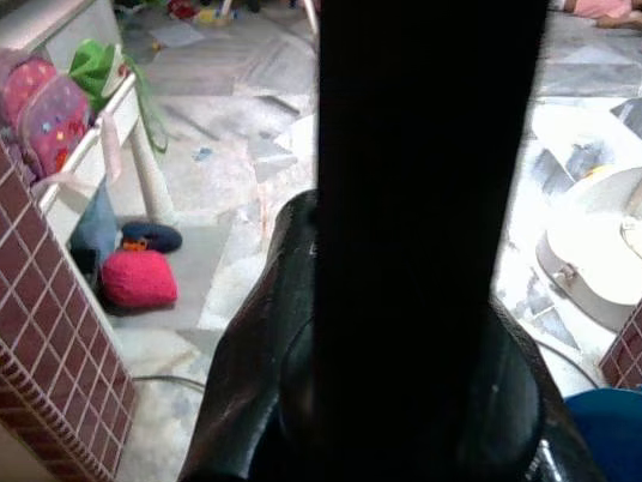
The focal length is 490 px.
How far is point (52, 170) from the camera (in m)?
0.74
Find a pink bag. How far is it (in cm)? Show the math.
Position in the image: (38, 108)
Endpoints: (10, 51), (65, 159)
Apparent size = sqrt((65 - 10)**2 + (159 - 51)**2) = 121 px
Actual size ~ 18.7 cm
Depth = focal length * actual size / apparent size = 490 * 18.7 / 121 = 75.7 cm
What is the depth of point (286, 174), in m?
1.38
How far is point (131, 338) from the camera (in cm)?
98.2
